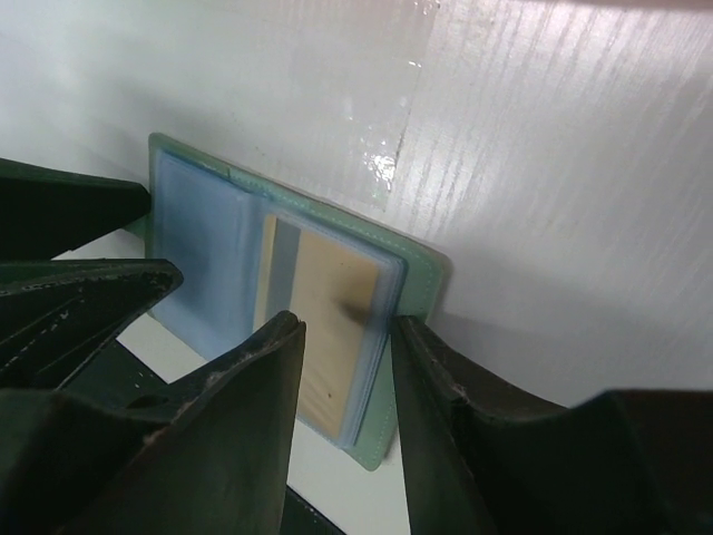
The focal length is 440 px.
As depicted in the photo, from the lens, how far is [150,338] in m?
0.270

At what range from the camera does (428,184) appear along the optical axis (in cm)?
14.2

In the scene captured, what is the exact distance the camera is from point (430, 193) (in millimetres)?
143

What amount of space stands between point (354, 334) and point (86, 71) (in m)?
0.197

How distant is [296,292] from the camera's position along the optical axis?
0.604 feet

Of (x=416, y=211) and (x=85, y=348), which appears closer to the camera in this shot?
(x=416, y=211)

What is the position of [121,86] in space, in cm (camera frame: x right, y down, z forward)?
(-11.4, -8.7, 21.3)

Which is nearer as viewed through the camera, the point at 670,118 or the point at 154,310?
the point at 670,118

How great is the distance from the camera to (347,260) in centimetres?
16.7

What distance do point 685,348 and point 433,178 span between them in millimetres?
84

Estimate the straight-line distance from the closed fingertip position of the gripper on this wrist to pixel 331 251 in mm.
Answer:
32

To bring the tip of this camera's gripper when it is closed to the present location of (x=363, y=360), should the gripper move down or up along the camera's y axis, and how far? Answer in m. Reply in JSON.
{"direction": "down", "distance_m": 0.020}

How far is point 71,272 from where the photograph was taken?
6.32 inches

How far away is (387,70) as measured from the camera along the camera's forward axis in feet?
0.456

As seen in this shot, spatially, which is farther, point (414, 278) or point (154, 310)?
point (154, 310)

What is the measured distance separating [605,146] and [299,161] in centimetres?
10.4

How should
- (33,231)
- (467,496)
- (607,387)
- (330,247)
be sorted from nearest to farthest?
(467,496)
(607,387)
(330,247)
(33,231)

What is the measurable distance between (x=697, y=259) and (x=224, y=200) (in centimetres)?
16.8

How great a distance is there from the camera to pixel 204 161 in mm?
197

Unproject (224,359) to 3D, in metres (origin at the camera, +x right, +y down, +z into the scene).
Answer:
(-0.028, 0.021, 0.095)

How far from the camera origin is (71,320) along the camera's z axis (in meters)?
0.168

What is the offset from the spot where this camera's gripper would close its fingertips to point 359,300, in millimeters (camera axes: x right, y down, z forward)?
(5, -5, 19)

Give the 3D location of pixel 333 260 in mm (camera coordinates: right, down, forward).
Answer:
(-8, -1, 170)

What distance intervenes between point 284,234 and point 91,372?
24.6cm

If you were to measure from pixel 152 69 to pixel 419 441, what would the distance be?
0.197m

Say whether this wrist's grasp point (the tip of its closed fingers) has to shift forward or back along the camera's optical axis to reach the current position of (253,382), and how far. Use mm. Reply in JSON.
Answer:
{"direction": "back", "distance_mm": 66}

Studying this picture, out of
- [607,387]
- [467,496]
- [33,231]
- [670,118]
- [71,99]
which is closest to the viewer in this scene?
[467,496]
